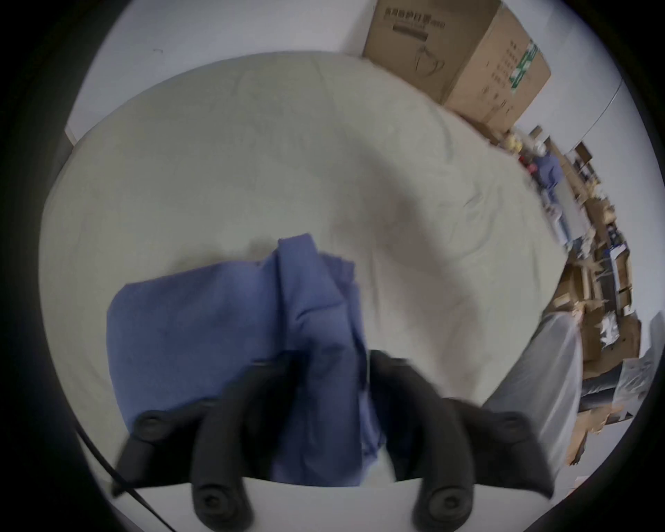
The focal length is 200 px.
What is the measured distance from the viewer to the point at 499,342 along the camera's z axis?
0.18 meters

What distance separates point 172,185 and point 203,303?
16.7cm

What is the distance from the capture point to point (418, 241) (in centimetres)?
20.2

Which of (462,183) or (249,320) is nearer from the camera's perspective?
(249,320)

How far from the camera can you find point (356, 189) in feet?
0.69

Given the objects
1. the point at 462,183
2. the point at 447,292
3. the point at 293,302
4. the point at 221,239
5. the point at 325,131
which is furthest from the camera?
the point at 462,183

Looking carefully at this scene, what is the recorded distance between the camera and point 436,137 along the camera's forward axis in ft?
1.00

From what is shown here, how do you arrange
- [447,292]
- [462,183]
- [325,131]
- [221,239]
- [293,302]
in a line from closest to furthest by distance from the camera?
[293,302] → [221,239] → [447,292] → [325,131] → [462,183]

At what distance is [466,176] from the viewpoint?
278 millimetres

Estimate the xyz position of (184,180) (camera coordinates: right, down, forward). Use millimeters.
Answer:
(-177, -103, 176)

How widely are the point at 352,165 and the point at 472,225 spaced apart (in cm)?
19.0

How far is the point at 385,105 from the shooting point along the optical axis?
1.033ft

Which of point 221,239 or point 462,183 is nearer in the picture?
point 221,239

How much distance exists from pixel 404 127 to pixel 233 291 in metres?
0.38

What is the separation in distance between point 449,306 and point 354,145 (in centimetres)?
23.6

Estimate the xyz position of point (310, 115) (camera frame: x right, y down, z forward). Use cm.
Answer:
(-3.6, -24.1, 25.1)

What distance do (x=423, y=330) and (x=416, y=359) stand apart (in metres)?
0.03

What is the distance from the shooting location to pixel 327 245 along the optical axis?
18.0 centimetres

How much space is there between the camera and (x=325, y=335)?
0.359ft

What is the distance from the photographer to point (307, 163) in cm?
21.0

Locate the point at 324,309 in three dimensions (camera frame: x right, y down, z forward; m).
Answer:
(-0.005, 0.025, 0.116)

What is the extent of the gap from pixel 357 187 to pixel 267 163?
11.0 centimetres

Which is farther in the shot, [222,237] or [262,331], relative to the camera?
[222,237]
